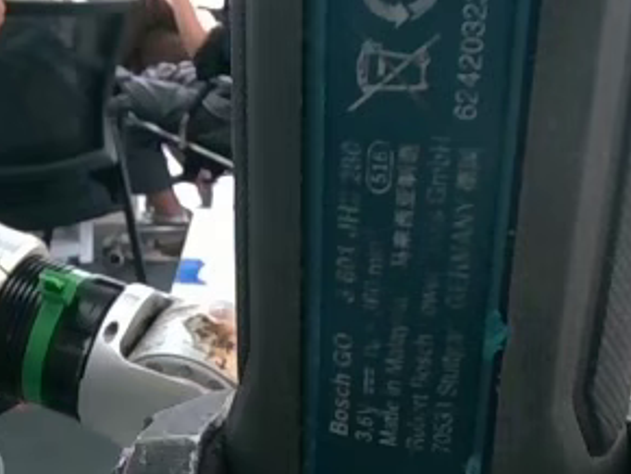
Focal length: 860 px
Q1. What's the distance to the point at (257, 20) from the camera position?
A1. The camera is 6.5 centimetres from the point at (257, 20).

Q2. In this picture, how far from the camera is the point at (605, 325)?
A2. Roughly 6.5 centimetres from the viewpoint.

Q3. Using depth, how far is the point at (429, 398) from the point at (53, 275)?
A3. Around 29.5 centimetres, point to point.

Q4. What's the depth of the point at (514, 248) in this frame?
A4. That's 6.1 centimetres.

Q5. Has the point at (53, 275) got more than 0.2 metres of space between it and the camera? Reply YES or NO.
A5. YES

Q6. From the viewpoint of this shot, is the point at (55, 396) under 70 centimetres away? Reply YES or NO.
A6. YES

